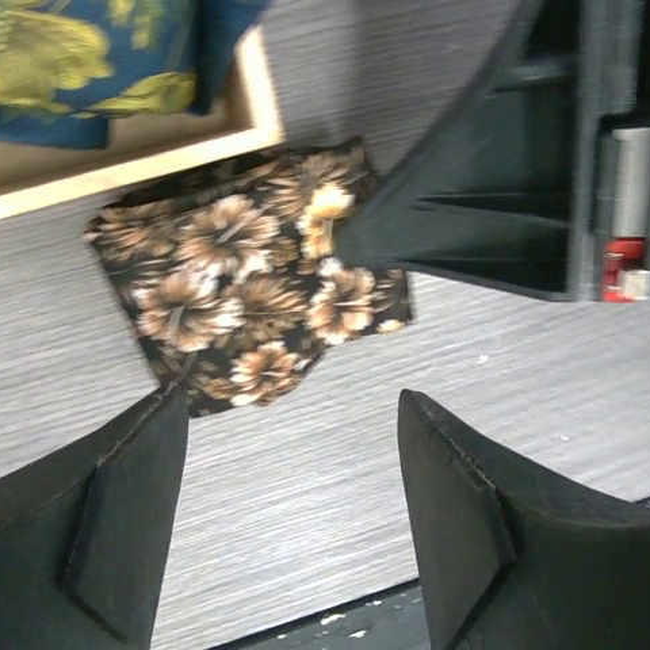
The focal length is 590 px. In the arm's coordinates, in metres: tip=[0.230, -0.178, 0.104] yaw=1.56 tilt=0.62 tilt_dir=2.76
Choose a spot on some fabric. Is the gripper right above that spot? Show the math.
Fabric: at (23, 68)
Spot straight below the gripper: (254, 338)
Gap right in the image ≈ -0.057 m
Gap up in the image ≈ 0.078 m
Image right, in the arm's axes = (cos(yaw), sin(yaw)) = (cos(1.56), sin(1.56)) = (0.011, 1.000)
Image up, in the arm's axes = (-sin(yaw), cos(yaw)) = (-1.000, 0.011)
Move = gap right * image right + gap up * image up = -0.057 * (0.011, 1.000) + 0.078 * (-1.000, 0.011) = (-0.079, -0.056) m
Goal = tip + move = (0.230, -0.178) + (-0.079, -0.056) = (0.151, -0.234) m
Distance to move = sqrt((-0.079)^2 + (-0.056)^2) = 0.097 m
Lined up (within 0.02 m)? 0.097 >= 0.02, so no
